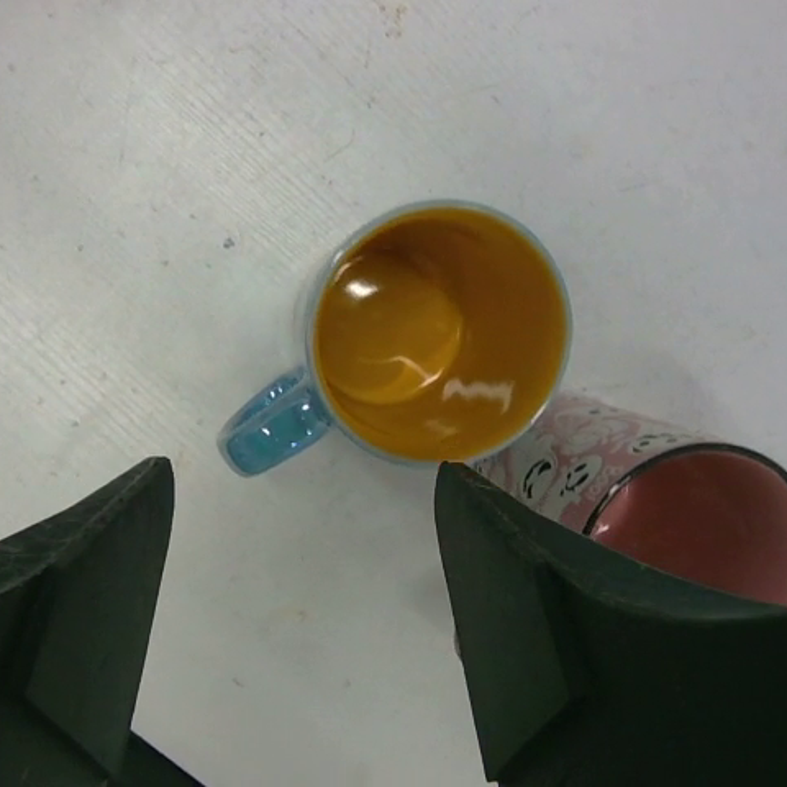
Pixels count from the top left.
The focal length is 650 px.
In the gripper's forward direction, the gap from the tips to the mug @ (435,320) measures 142 millimeters.
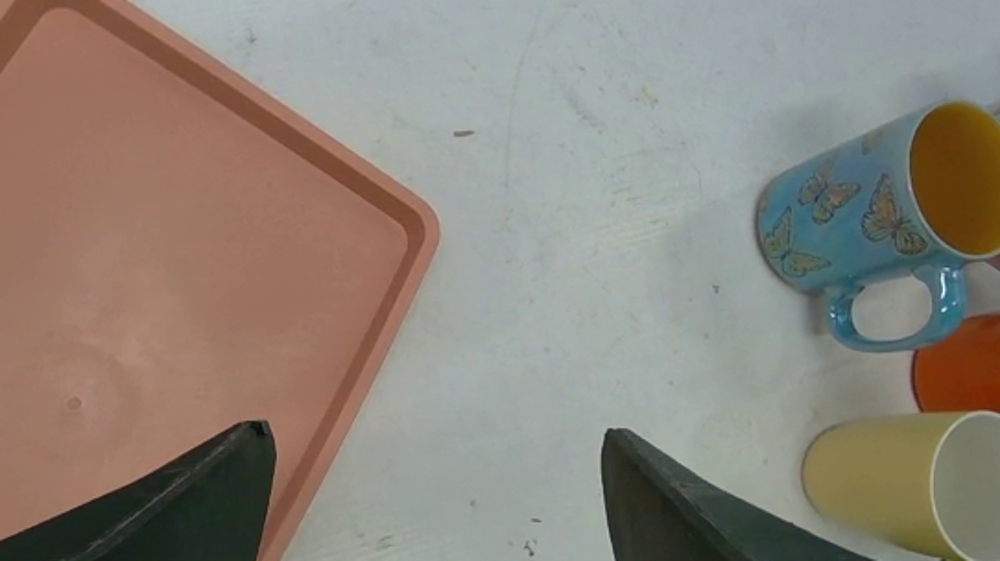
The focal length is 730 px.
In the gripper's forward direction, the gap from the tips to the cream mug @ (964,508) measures 120 millimeters.
